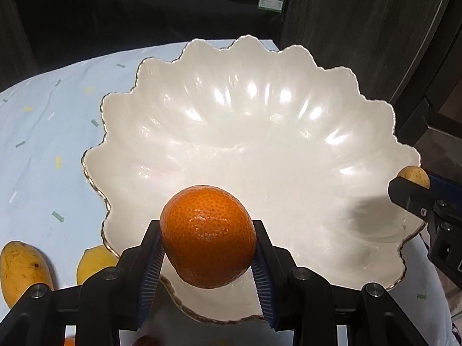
the orange seen at [207, 228] is the destination; in depth from the camera, the lemon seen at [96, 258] goes closer
Which way the lemon moves to reach the orange seen at [207, 228], left or right in the image: right.
